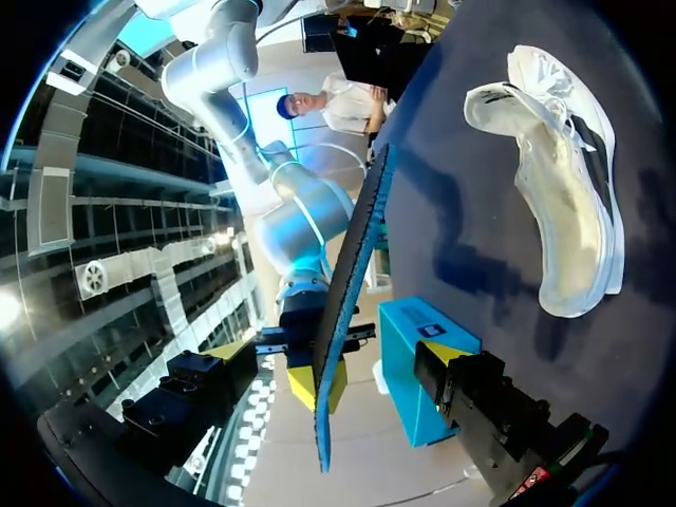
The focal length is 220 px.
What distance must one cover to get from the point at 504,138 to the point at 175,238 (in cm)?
577.3

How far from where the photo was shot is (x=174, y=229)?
4.263 meters

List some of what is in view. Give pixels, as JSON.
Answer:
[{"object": "insole", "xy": [354, 275]}]

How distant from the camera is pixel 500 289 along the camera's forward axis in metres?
0.308

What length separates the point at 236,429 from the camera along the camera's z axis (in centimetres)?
382.5

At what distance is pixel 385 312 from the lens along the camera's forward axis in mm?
633

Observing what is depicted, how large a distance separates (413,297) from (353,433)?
64.09 inches

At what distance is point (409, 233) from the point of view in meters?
0.726

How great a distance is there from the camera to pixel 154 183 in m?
3.440

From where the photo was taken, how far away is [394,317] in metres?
0.584

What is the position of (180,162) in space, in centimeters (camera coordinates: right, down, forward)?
(-396.9, -245.1, 426.8)

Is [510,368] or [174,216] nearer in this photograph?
[510,368]

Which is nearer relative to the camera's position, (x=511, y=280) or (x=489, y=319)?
(x=511, y=280)

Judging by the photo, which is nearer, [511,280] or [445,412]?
[445,412]

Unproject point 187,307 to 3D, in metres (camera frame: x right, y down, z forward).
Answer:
(-3.526, 1.170, 4.360)

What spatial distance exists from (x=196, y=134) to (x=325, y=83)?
18.832 ft

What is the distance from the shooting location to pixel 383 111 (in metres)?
1.125

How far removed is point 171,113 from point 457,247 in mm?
6584
